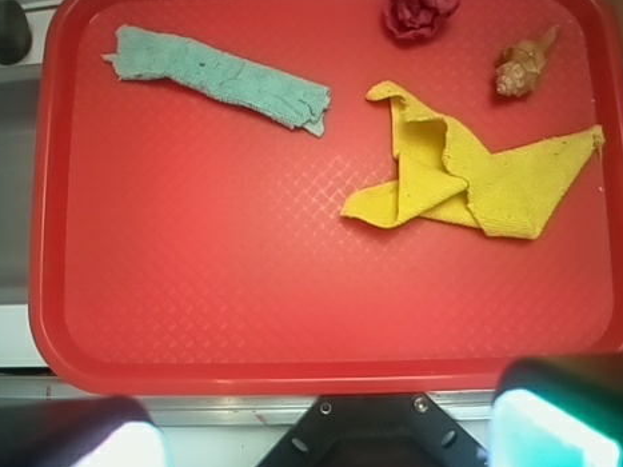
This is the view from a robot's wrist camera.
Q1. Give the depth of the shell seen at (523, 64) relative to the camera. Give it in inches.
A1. 11.4

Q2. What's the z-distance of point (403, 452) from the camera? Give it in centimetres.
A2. 23.0

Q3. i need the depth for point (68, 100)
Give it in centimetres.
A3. 31.7

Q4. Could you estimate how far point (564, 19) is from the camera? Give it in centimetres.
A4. 32.1

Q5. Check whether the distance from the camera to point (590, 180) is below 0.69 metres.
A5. Yes.

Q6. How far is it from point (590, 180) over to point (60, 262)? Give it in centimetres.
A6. 36.9

